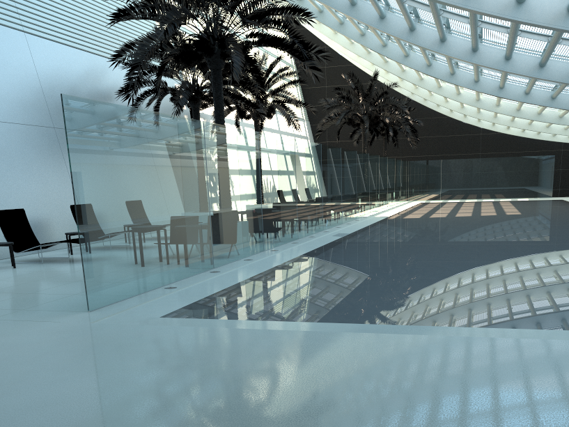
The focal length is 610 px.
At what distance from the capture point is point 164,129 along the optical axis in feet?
33.1

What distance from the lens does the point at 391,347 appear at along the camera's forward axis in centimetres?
561

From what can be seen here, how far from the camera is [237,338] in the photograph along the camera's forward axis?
617cm

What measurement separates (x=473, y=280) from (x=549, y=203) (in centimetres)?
2649

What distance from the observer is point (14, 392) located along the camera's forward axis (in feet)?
15.5

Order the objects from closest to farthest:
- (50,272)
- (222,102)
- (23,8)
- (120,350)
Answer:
(120,350), (50,272), (222,102), (23,8)

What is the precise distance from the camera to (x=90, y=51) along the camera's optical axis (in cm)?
2088

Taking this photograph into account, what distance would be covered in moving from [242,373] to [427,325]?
2.54 meters

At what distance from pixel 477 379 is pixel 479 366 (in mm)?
377

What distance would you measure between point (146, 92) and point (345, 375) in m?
18.3

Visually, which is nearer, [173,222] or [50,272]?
[173,222]

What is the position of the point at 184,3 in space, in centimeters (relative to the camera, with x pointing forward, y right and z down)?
(1391, -205, -426)

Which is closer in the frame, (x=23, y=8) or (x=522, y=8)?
(x=522, y=8)

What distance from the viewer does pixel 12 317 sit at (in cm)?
770

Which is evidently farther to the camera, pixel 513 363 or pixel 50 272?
pixel 50 272

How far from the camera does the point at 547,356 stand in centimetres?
509

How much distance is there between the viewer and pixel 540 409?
153 inches

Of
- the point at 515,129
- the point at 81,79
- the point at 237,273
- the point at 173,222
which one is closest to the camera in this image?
the point at 173,222

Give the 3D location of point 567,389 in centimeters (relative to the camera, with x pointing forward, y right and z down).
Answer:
(426, 210, 127)

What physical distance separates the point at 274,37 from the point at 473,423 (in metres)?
12.7

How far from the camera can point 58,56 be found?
19213mm

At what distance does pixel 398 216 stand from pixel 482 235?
31.6ft

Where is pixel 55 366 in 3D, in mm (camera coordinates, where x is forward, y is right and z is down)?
(5412, -2078, 1371)
